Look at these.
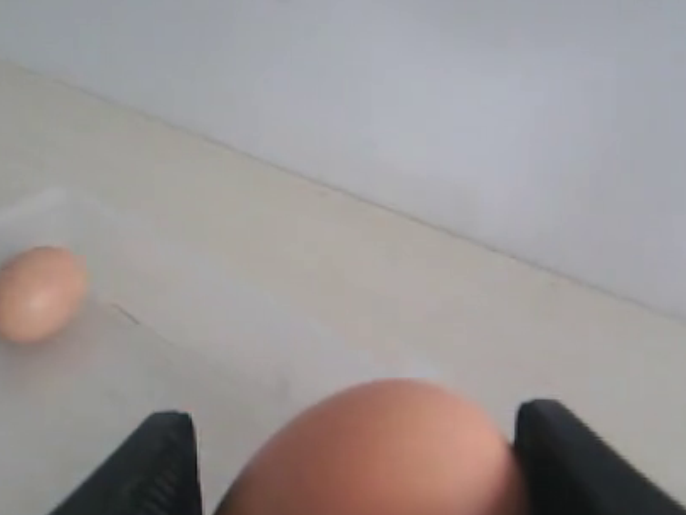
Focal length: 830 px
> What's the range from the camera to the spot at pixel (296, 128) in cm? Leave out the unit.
57.2
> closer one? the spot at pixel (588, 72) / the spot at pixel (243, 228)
spot at pixel (588, 72)
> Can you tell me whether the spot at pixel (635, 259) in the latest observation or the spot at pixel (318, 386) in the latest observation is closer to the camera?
spot at pixel (318, 386) in the latest observation
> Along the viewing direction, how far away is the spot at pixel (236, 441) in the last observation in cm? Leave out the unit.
39.8
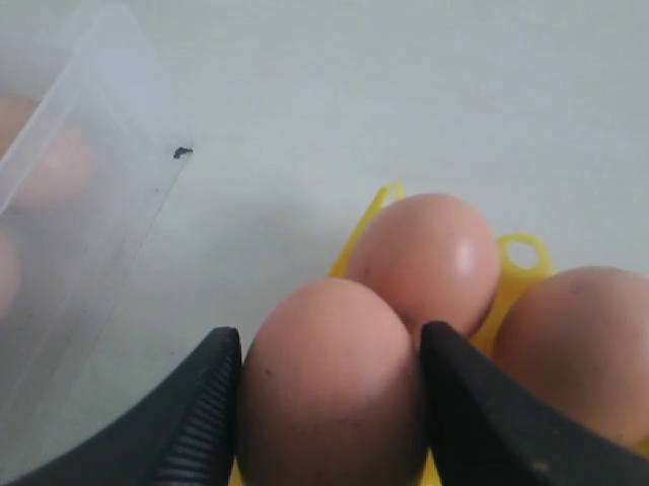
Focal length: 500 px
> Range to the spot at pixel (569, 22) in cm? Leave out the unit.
26.1
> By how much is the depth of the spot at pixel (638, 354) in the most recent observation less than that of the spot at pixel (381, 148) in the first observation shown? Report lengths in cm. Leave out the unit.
43.6
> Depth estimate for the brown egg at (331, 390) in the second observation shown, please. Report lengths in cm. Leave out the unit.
9.1
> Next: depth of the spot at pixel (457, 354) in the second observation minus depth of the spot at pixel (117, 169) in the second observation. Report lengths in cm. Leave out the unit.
-9.2
